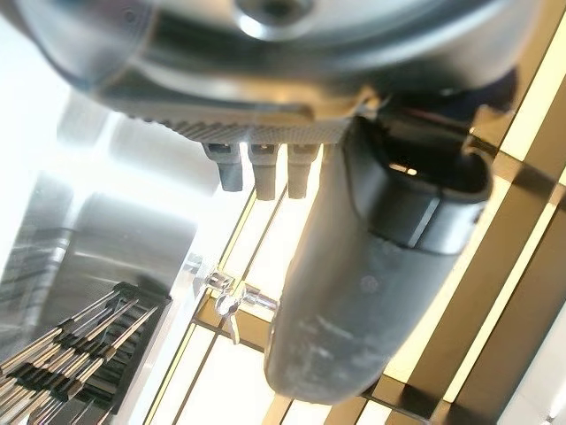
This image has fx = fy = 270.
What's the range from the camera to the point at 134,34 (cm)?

4.7 centimeters

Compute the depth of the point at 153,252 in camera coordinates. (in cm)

45.7 centimeters

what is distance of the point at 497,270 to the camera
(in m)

0.648 meters

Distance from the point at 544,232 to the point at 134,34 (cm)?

96.1 centimeters

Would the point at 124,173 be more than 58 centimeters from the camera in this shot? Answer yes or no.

no

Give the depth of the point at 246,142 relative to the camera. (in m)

0.090 meters

